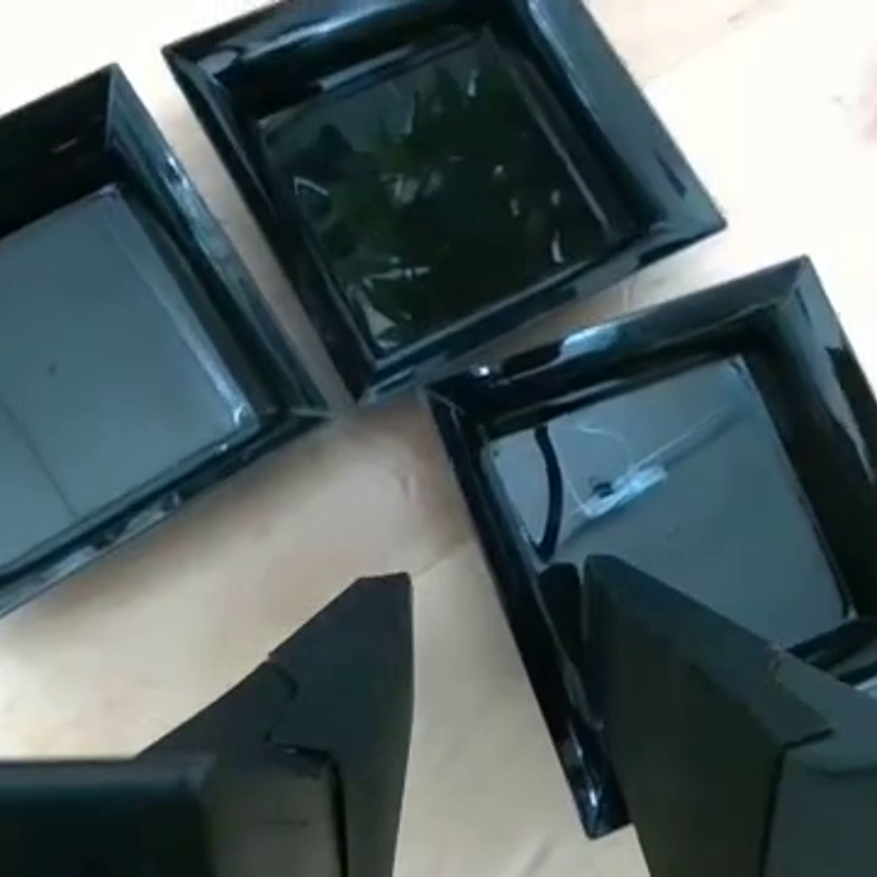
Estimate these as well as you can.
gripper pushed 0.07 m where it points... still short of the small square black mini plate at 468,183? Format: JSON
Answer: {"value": false}
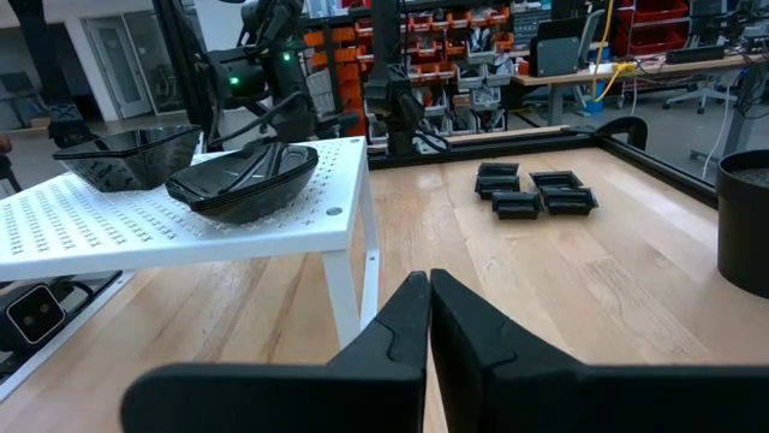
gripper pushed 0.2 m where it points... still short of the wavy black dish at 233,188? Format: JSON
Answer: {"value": false}
